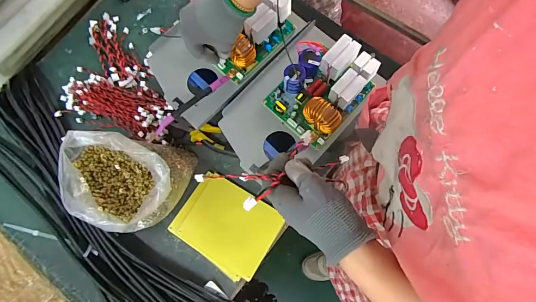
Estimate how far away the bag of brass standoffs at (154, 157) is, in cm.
52.7
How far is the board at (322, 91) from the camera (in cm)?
51.9
